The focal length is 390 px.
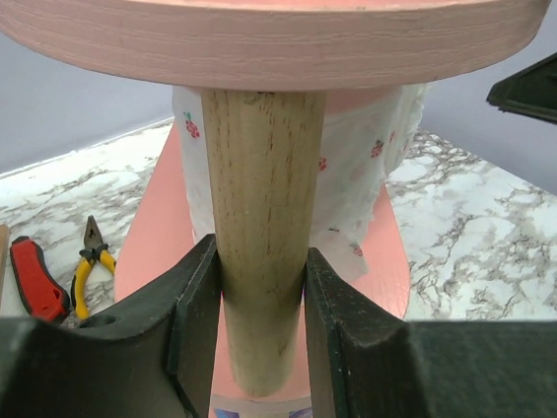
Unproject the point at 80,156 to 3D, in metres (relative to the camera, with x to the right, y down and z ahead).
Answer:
(-0.326, -0.087, 0.636)

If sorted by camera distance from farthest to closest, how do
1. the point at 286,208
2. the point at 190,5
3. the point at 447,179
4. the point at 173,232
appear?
1. the point at 447,179
2. the point at 173,232
3. the point at 286,208
4. the point at 190,5

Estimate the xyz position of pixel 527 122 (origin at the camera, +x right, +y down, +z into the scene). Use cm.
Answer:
(40.8, -14.1, 62.0)

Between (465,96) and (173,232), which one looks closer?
(173,232)

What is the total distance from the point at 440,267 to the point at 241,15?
19.06 inches

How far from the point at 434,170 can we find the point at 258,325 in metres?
0.629

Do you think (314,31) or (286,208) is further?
(286,208)

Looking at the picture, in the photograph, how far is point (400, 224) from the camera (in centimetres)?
54.3

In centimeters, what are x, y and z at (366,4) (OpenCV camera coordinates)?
(1.5, -3.6, 6.7)

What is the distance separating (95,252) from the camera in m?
0.471

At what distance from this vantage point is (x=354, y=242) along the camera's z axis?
0.649 ft

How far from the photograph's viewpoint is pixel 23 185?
0.575m

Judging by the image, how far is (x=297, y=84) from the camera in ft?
0.242

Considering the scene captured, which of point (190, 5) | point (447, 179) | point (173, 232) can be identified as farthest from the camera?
point (447, 179)

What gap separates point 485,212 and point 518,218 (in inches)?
1.84

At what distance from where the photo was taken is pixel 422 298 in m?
0.453

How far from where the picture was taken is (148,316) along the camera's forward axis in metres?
0.078

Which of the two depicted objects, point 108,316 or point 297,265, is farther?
point 297,265

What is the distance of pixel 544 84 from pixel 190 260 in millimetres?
243

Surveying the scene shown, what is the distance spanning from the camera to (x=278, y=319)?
0.259 ft

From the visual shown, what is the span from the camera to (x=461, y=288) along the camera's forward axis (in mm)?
465

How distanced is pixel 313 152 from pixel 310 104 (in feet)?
0.049

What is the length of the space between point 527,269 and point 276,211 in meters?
0.506
